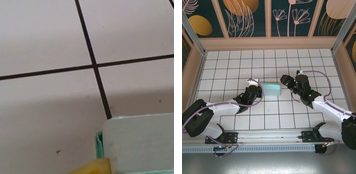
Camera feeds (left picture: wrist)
- how about point (112, 139), is it farther than 20 cm from the camera
(Y/N)
- N.
- Point (1, 165) nearer to the lens than point (115, 133)? (Y/N)
- N.
- Which of the two, point (50, 84) or point (128, 1), is further from the camera? Reply in plain English.
- I think point (128, 1).
- What's the spatial distance between point (112, 139) and point (16, 95)? Reply in plain English.
- About 15.3 cm.
- is the camera less than 41 cm away from point (114, 46)
(Y/N)
- Y.
- Are the camera and point (16, 95) separated by more than 10 cm? (Y/N)
- Y.
